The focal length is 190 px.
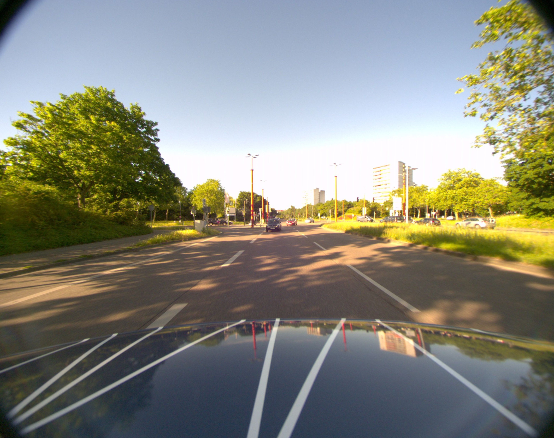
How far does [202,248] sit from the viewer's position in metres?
11.6

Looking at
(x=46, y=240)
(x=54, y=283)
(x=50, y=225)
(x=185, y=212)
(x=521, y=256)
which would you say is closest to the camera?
(x=521, y=256)

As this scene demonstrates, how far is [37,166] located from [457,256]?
79.9ft

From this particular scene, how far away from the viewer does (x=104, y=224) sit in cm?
1479

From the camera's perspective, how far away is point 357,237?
1436 centimetres

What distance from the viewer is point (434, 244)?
825 cm

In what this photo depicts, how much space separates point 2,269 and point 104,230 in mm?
8207

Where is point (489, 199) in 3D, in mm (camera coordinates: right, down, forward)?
(43285, -4425, 39739)

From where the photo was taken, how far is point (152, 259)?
28.6ft

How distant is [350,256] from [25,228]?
654 inches

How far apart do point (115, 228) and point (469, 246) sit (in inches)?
845

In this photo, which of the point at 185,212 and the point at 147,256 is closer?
the point at 147,256

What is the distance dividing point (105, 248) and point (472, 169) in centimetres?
8016

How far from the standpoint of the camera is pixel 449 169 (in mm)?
59617

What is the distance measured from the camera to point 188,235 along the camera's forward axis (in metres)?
15.4

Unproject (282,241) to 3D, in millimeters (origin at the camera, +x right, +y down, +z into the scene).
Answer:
(330, 1436, 13391)

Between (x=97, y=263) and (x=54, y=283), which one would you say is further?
(x=97, y=263)

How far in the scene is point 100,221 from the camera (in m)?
14.9

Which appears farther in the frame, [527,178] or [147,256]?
[527,178]

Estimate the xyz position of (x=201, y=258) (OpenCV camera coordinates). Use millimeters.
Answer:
(-3407, 1661, 8661)

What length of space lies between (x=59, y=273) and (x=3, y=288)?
57.0 inches

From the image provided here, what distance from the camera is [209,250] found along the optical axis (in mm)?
10932

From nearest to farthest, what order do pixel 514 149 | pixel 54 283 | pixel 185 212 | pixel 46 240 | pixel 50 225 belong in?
pixel 54 283 → pixel 514 149 → pixel 46 240 → pixel 50 225 → pixel 185 212
